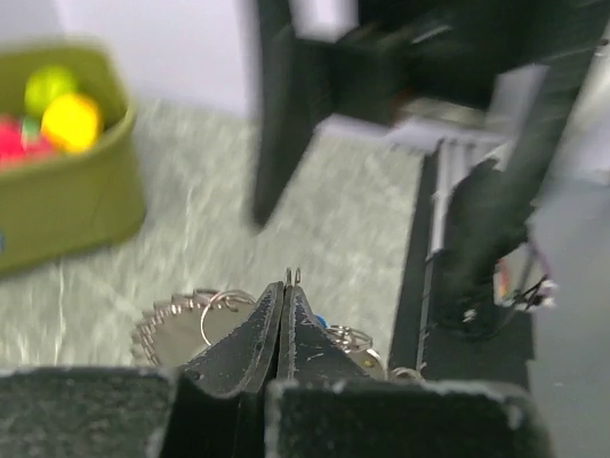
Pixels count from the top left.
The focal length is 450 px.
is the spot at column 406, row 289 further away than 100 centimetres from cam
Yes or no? no
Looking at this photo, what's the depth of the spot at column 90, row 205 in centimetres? about 49.7 centimetres
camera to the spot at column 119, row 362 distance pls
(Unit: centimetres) about 46.4 centimetres
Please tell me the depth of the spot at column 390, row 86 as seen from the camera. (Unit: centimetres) about 20.1 centimetres
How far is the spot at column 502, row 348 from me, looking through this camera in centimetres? about 49.4 centimetres
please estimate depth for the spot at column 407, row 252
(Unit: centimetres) about 59.6 centimetres
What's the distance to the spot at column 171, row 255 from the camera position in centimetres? about 57.0 centimetres
